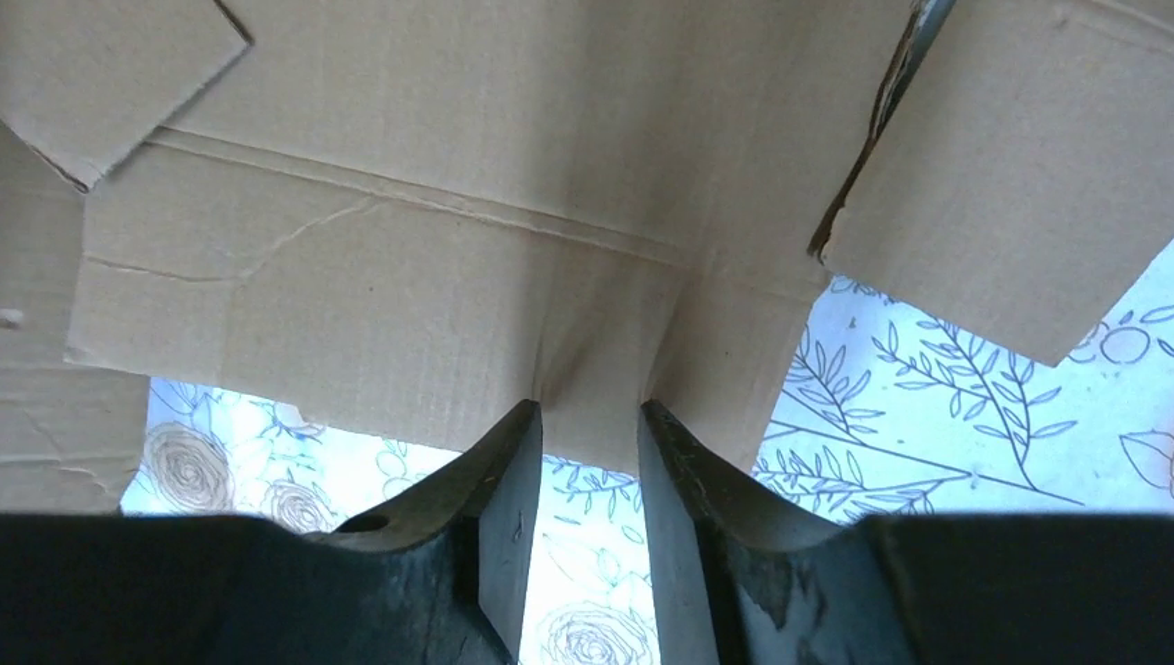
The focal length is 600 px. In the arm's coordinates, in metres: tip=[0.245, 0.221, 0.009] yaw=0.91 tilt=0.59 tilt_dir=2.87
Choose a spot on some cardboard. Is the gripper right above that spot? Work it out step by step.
Cardboard: at (1004, 222)
Going straight down, the gripper lands at: (589, 412)
Error right in the image ~ 0.083 m
Error up in the image ~ 0.050 m
Image right, in the arm's axes = (cos(yaw), sin(yaw)) = (cos(0.91), sin(0.91)) = (0.614, 0.790)
Image up, in the arm's axes = (-sin(yaw), cos(yaw)) = (-0.790, 0.614)
Move = error right * image right + error up * image up = 0.083 * (0.614, 0.790) + 0.050 * (-0.790, 0.614) = (0.011, 0.096) m
Target = tip + move = (0.245, 0.221) + (0.011, 0.096) = (0.256, 0.317) m
Distance to move = sqrt(0.011**2 + 0.096**2) = 0.097 m
Lined up (within 0.02 m)? 0.097 >= 0.02, so no
